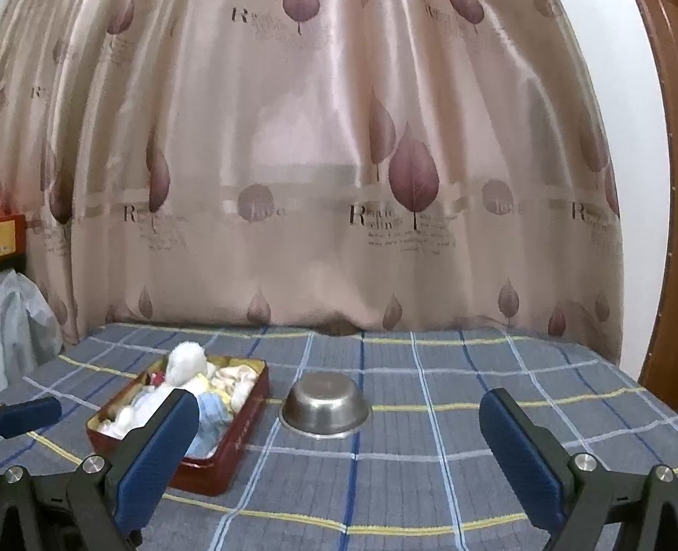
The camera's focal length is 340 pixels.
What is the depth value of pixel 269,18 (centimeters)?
57.8
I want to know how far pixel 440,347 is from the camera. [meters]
0.633
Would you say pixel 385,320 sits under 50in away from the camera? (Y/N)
Y
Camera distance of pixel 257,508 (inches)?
10.0
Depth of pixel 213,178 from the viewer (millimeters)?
640
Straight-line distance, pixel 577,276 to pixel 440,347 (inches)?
15.3
